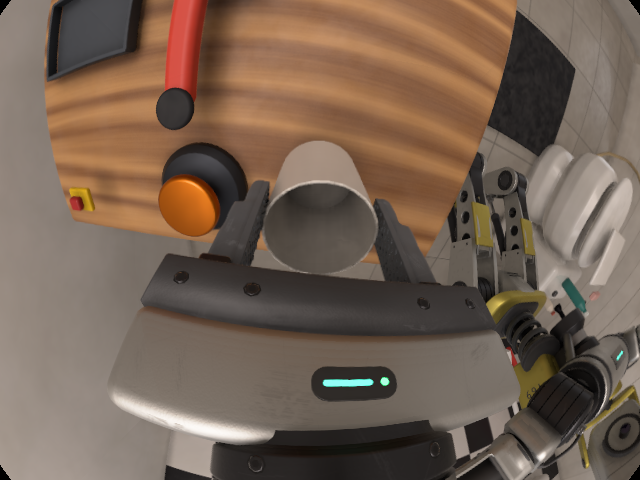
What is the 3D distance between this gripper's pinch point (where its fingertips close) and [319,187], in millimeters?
59

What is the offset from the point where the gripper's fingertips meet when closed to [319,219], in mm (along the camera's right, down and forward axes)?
(-1, 6, 55)

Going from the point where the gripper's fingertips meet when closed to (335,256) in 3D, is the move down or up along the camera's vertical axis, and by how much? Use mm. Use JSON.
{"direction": "down", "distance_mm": 36}

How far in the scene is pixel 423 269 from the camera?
0.099 metres

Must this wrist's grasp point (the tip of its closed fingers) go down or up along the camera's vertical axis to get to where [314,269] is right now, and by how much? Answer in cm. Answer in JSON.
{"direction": "down", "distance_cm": 4.4}

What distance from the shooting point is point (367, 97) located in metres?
0.191

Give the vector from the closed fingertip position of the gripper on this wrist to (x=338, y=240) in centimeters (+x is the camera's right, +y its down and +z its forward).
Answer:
(1.3, 2.5, 2.7)

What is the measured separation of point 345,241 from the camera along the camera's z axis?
172 mm

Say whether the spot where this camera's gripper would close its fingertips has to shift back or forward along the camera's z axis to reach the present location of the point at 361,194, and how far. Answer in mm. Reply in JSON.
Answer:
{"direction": "back", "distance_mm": 31}

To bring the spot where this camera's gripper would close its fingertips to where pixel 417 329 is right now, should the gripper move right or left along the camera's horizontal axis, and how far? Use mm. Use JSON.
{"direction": "right", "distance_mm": 26}

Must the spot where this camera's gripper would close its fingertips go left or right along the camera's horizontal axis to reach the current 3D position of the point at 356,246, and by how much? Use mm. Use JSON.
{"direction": "right", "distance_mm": 24}

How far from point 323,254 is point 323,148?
7.7cm

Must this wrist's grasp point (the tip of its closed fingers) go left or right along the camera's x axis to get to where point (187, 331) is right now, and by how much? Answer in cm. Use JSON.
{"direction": "left", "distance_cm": 3.1}

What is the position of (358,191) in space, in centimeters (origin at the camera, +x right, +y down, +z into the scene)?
(2.0, -2.5, 12.0)

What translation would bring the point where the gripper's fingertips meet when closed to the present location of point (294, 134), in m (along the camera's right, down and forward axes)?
(-0.026, -0.079, 0.063)

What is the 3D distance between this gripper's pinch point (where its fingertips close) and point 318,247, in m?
0.039

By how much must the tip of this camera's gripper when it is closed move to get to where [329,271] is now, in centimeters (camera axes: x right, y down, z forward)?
(0.5, 4.5, 0.6)

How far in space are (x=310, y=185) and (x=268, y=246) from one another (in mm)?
86

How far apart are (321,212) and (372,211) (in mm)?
93

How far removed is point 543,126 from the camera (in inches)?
31.16
